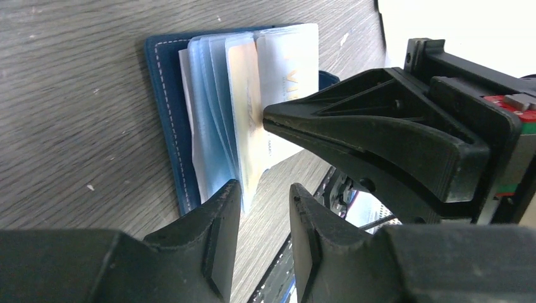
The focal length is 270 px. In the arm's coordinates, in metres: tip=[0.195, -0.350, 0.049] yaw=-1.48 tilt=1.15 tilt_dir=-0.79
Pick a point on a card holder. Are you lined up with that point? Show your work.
Card holder: pixel (164, 45)
Spot straight below the gripper: (263, 185)
Offset right in the image ≈ -0.036 m
Offset up in the image ≈ 0.070 m
Image right, in the arm's axes = (cos(yaw), sin(yaw)) = (cos(-1.48), sin(-1.48)) = (0.091, -0.996)
Image up, in the arm's axes = (-sin(yaw), cos(yaw)) = (0.996, 0.091)
Move = offset right × image right + offset up × image up = -0.036 × (0.091, -0.996) + 0.070 × (0.996, 0.091) = (0.066, 0.042) m
Target = tip + move = (0.195, -0.350) + (0.066, 0.042) = (0.261, -0.308) m
Length of the move = √(0.066² + 0.042²) = 0.078 m
Lined up (within 0.02 m)? 0.078 ≥ 0.02, so no
